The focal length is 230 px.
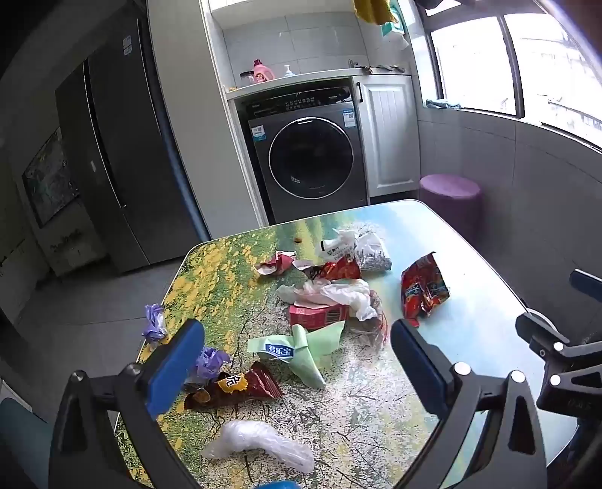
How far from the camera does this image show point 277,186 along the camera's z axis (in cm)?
130.3

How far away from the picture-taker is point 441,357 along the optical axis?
0.069 metres

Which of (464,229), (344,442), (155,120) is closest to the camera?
(344,442)

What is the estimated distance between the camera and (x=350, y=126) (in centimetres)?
114.3

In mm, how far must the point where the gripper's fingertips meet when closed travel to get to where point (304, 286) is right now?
185

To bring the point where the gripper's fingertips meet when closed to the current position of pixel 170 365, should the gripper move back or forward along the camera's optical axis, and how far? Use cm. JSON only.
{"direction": "back", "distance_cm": 6.0}

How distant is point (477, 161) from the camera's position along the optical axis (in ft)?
2.553

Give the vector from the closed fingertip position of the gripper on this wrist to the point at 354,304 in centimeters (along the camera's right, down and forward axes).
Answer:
(6.5, 2.3, 12.1)

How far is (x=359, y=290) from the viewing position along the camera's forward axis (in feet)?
0.891

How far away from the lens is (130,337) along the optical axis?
976mm

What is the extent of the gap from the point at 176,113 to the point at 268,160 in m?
0.602

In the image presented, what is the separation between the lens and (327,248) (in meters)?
0.357

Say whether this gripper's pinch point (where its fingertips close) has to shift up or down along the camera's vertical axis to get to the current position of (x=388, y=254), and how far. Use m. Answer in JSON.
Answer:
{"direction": "up", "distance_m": 0.033}

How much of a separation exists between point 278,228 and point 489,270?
440 millimetres

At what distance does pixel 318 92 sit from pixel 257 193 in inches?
27.45

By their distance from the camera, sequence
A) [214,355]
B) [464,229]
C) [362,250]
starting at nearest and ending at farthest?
[214,355]
[362,250]
[464,229]

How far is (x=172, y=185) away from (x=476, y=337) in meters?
1.439

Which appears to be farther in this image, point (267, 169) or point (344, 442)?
point (267, 169)

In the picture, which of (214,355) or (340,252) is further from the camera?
(340,252)

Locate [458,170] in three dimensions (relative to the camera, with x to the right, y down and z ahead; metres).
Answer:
(0.852, -0.438, 0.950)

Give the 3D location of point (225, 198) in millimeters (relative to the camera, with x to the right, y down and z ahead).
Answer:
(-414, -314, 1245)

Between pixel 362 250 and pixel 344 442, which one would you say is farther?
pixel 362 250

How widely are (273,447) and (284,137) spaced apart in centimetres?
128.4

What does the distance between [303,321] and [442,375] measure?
0.223 metres

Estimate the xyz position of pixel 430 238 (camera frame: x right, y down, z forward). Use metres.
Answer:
(0.245, -0.027, 0.377)

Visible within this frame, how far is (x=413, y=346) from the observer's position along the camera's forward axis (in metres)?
0.081

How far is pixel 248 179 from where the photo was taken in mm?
1244
